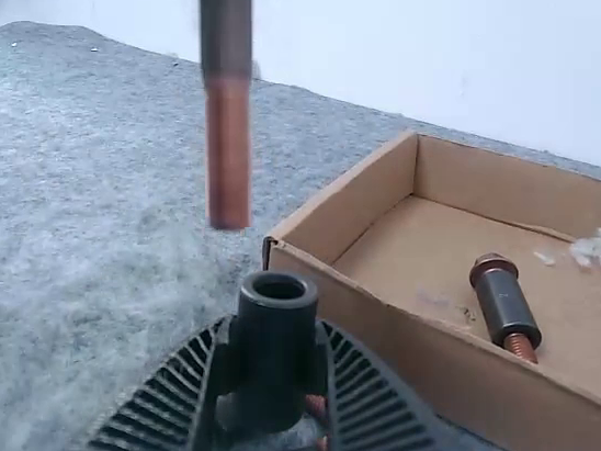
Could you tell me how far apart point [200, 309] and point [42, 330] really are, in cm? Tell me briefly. Looks like 6.4 centimetres.
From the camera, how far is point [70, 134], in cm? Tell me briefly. 38.7 centimetres.
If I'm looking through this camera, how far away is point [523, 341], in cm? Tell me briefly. Its depth is about 20.3 centimetres.
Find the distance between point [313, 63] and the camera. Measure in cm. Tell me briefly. The depth is 53.5 centimetres.
